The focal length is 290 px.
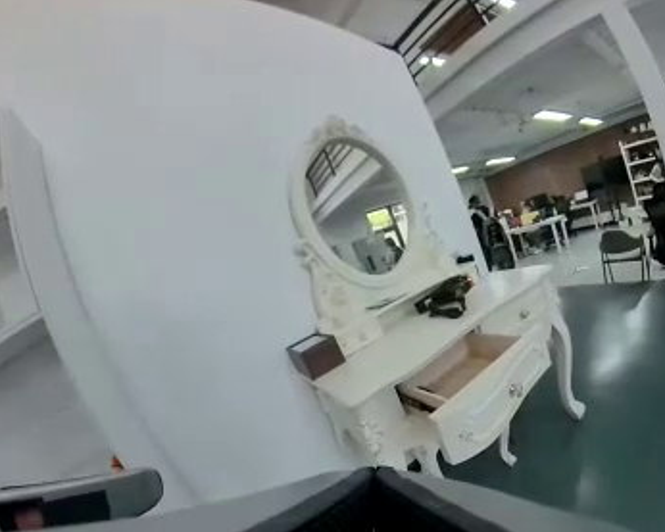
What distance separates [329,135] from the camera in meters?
1.130

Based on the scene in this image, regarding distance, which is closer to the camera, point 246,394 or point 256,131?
point 246,394

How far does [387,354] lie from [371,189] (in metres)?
0.729

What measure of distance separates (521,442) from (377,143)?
59.04 inches

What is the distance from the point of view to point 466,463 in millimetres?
1034

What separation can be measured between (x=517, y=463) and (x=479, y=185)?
5.438 meters

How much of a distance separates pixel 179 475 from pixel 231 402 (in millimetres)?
306

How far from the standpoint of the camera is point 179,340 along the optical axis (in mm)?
861

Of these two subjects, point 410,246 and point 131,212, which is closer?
point 131,212

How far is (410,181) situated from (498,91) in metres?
3.117

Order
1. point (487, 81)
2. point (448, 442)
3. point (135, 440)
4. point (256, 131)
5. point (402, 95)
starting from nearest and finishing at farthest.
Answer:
point (448, 442) < point (135, 440) < point (256, 131) < point (402, 95) < point (487, 81)

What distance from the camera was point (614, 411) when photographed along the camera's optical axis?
843 millimetres

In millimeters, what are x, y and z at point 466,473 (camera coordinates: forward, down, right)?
(976, 901, 576)

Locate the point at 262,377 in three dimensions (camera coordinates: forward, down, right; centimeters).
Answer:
(93.2, 36.8, -24.6)

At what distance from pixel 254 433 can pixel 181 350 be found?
366 millimetres

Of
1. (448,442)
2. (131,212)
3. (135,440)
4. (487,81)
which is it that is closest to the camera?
(448,442)

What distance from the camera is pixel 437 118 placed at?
349.1 cm

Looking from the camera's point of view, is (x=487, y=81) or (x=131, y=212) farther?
(x=487, y=81)

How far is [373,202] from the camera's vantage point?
4.027ft

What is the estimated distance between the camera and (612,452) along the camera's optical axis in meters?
0.665

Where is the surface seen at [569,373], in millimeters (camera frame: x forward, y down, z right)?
(938, 425, 1019)

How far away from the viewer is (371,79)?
1343mm

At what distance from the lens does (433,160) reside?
138.5 cm
